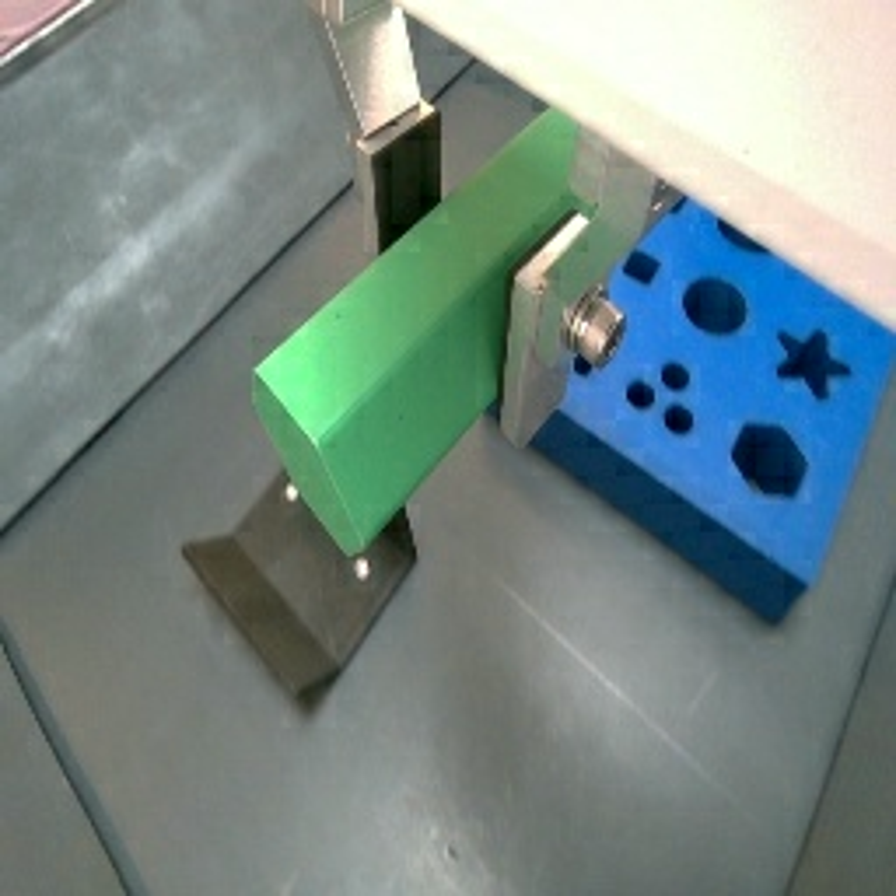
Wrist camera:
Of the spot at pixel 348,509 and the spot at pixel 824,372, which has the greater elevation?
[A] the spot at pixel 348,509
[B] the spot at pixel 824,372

A

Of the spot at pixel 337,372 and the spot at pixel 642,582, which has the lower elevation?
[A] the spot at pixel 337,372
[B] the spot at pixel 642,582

B

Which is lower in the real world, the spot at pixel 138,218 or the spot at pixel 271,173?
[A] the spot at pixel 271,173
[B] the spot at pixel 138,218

A

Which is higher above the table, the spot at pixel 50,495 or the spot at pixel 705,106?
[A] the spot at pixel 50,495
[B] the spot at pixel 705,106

B

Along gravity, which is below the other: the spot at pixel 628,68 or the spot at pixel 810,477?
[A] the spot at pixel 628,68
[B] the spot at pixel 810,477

B

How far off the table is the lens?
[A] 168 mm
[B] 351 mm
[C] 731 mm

B

